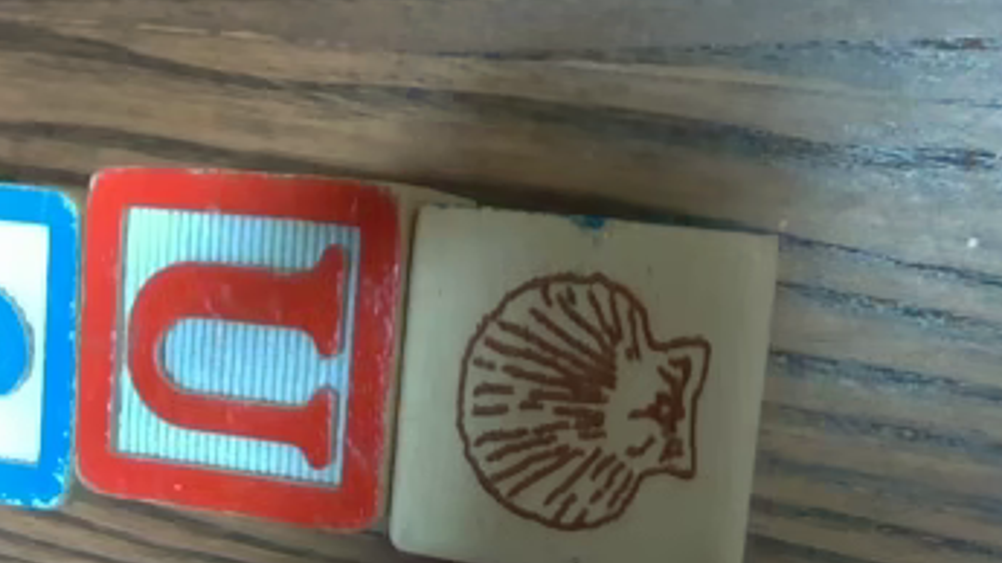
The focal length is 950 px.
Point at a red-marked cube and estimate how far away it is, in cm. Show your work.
Location: (245, 262)
Opposite edges: (222, 509), (253, 174)
Size in the image = √((253 - 222)² + (509 - 174)²) = 336 px
True size ≈ 3.0 cm
Distance from the camera = focal length · true size / size in the image = 950 · 3.0 / 336 = 8.5 cm
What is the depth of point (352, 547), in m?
0.113
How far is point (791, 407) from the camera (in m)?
0.102
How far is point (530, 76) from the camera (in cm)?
10.5
